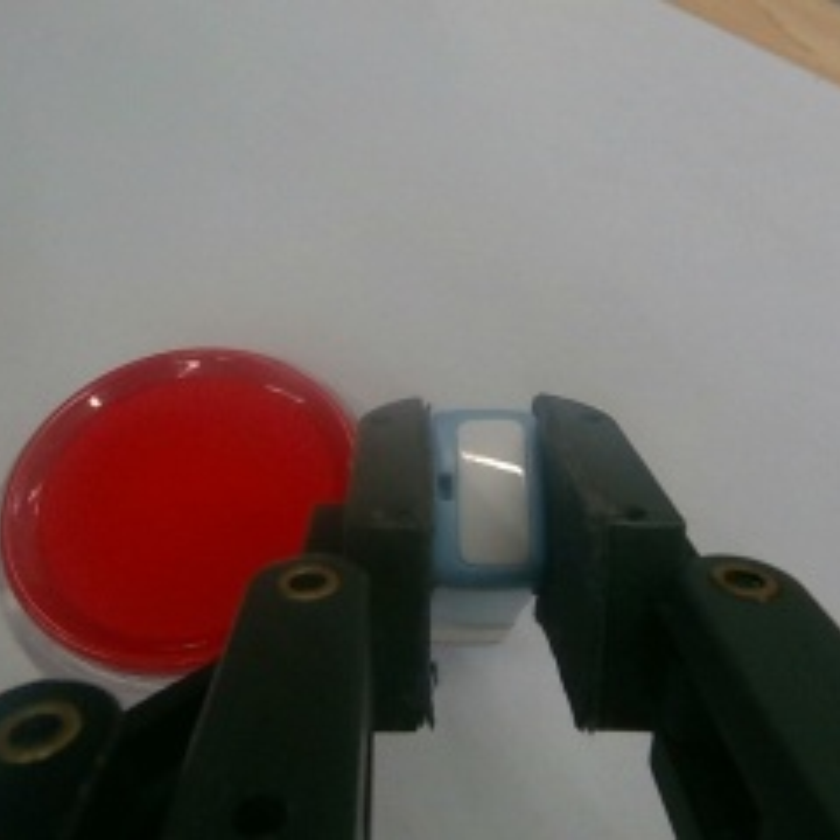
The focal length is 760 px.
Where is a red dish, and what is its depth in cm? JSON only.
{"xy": [180, 467], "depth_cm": 16.3}
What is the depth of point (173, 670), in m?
0.137
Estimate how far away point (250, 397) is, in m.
0.173
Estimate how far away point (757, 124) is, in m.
0.259
